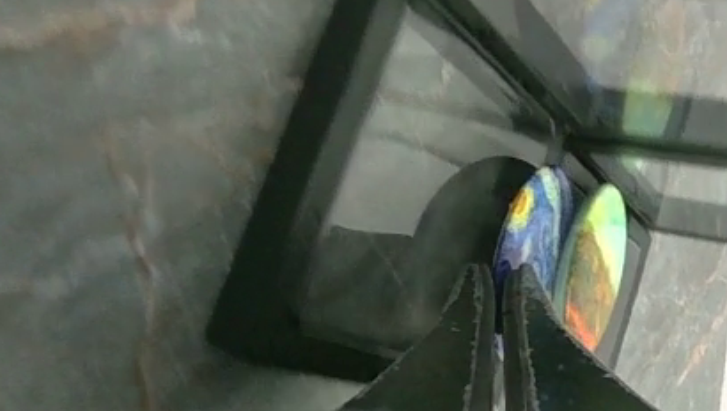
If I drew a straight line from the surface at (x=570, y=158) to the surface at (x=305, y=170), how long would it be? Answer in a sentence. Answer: The estimated distance from the surface at (x=305, y=170) to the surface at (x=570, y=158) is 7.8 cm.
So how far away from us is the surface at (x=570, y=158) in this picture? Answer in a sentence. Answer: The depth at the surface at (x=570, y=158) is 17.2 cm.
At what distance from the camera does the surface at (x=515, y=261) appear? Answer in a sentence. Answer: The surface at (x=515, y=261) is at a depth of 15.0 cm.
